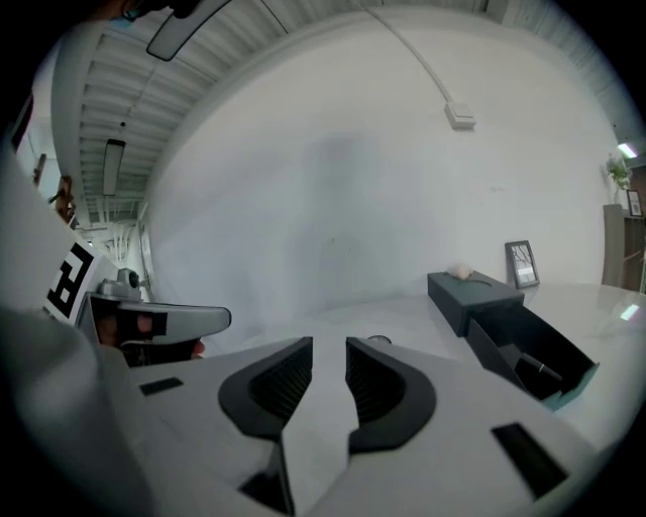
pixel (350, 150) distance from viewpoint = 17.6 inches.
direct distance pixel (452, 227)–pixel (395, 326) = 13.6 inches.
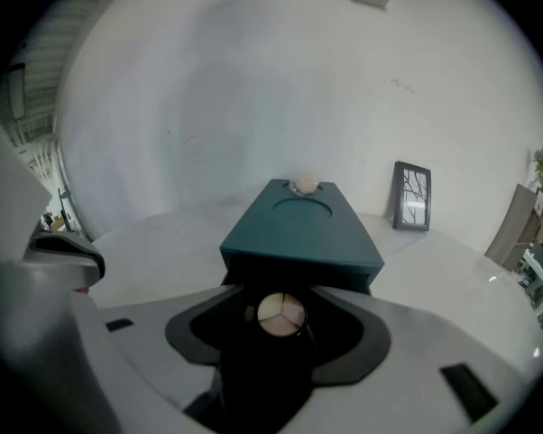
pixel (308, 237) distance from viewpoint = 5.1 inches.
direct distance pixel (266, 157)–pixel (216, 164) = 5.2 inches.
